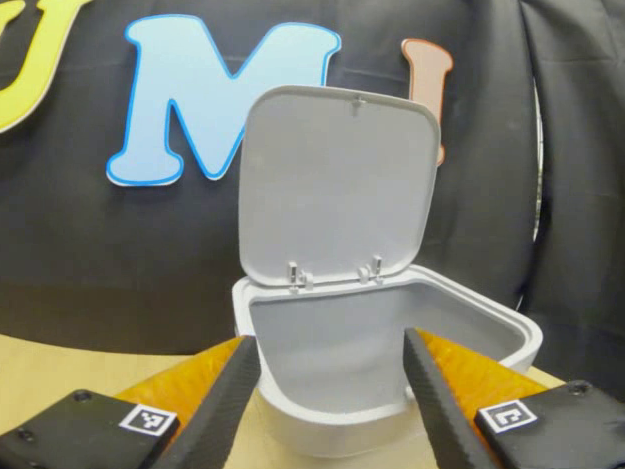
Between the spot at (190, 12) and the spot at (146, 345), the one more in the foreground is the spot at (190, 12).
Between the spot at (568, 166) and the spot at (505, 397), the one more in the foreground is the spot at (505, 397).
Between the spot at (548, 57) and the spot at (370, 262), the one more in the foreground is the spot at (370, 262).
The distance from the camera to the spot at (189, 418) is 8 cm.
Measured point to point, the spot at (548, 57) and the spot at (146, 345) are 124 cm apart.
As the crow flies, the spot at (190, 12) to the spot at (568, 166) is 90 cm.
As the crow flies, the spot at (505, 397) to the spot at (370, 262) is 26 cm.
